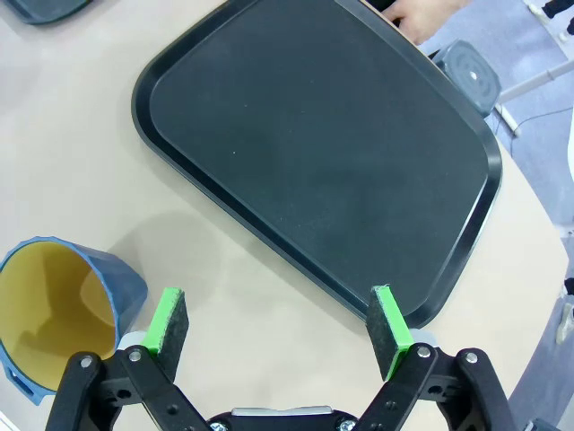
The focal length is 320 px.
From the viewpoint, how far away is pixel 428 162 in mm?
302

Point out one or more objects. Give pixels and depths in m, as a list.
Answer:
- mug (54, 304): 0.174 m

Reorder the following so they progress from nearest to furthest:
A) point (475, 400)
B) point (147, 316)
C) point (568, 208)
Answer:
1. point (475, 400)
2. point (147, 316)
3. point (568, 208)

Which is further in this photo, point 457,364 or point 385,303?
point 385,303

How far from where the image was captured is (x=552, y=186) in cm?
152.9

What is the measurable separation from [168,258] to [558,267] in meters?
0.514

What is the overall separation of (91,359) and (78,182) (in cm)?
20.0

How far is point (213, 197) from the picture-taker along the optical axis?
0.787 ft

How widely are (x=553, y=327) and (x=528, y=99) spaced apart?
141.7cm

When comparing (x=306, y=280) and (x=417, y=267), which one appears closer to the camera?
(x=306, y=280)

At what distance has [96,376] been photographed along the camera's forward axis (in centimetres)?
7.7

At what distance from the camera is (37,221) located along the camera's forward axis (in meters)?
0.217

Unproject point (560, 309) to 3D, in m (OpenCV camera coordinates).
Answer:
(1.671, 0.524, 1.424)

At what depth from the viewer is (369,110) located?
290 mm

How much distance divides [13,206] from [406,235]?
36.3 centimetres

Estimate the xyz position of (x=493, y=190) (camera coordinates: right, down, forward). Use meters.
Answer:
(0.232, -0.037, 0.313)

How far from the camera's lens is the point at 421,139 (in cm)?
30.3

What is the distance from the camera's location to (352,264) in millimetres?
275
